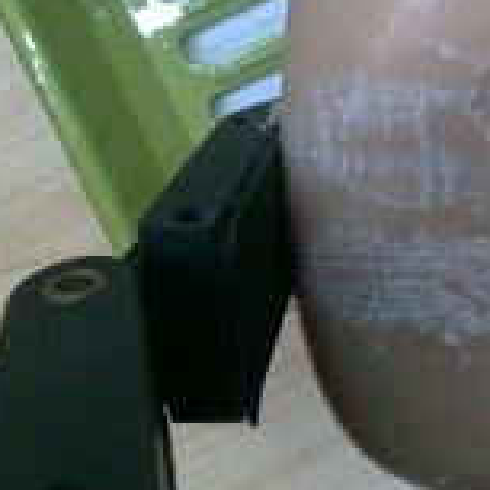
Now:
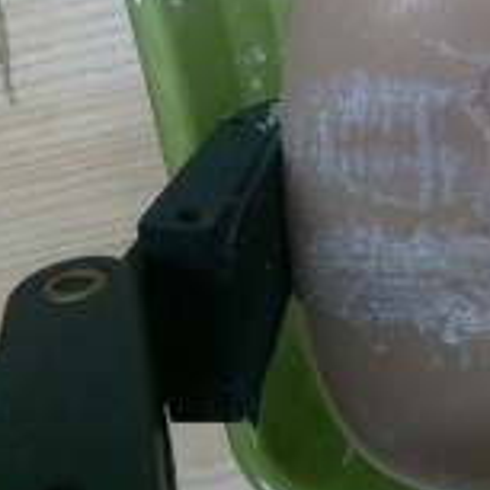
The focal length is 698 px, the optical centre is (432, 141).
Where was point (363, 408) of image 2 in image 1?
on the gripper
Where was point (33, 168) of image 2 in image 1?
out of view
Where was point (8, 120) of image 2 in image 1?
out of view
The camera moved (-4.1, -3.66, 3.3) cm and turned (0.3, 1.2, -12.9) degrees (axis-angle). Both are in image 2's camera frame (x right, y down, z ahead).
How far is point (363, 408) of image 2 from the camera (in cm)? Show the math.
Match in image 1: it moves with the camera, so can't triangulate
Estimated depth ≈ 7.8 cm
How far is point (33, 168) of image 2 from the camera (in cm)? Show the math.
Match in image 1: out of view, so can't triangulate
Estimated depth ≈ 15.3 cm
